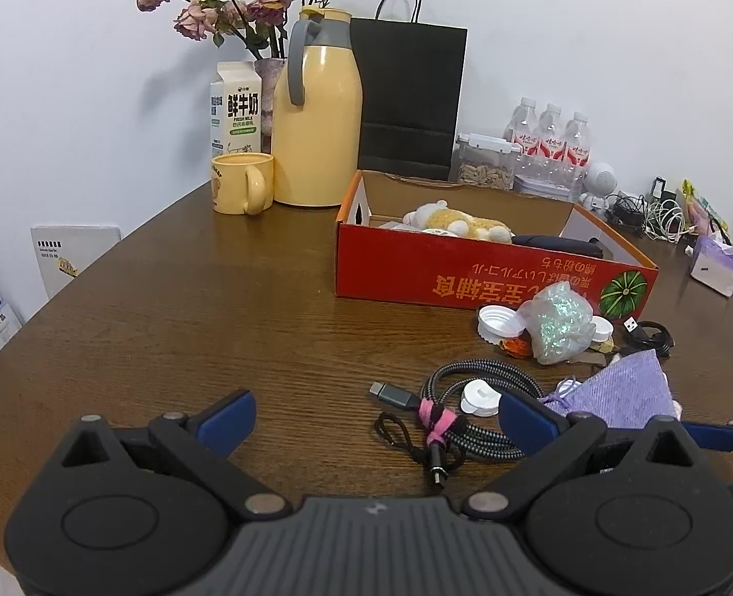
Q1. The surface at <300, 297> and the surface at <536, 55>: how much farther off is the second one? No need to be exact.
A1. 11 in

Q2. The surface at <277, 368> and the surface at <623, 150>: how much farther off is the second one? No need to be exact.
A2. 18 in

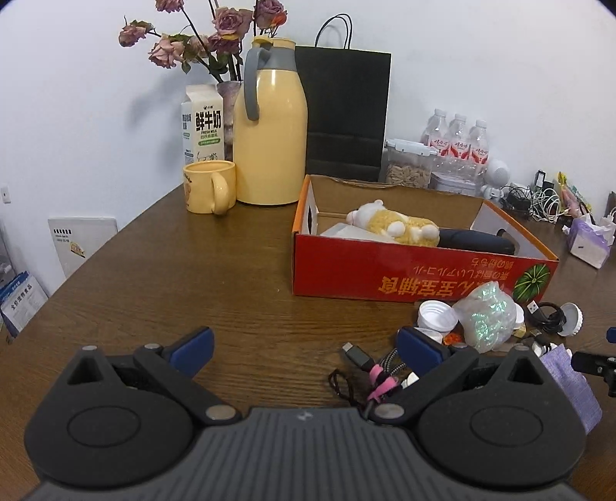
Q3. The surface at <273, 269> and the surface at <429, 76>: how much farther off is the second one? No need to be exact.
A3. 10 in

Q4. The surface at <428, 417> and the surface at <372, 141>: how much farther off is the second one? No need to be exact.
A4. 21 in

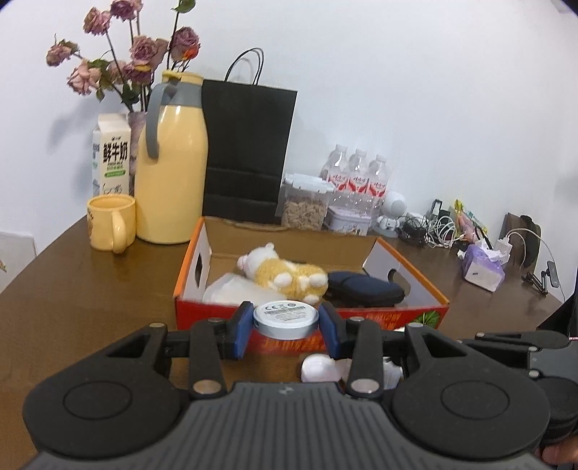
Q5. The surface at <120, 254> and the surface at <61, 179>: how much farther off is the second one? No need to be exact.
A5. 7 in

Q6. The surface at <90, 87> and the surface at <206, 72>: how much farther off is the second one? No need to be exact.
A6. 8 in

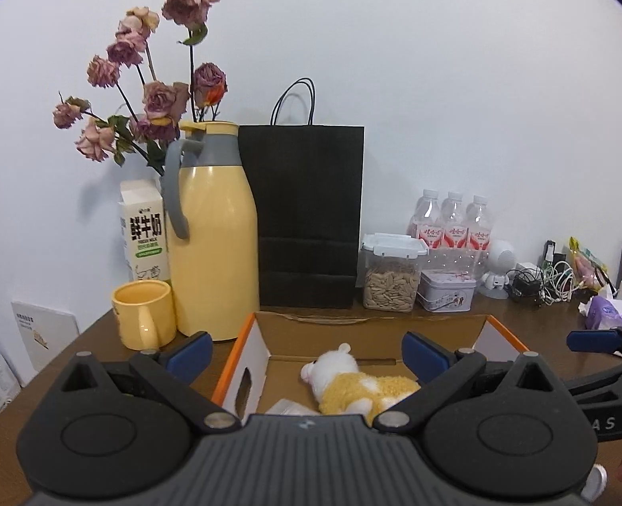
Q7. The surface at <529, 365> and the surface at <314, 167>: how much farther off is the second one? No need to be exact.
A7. 17 in

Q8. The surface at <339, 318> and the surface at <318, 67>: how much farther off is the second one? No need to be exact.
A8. 7 in

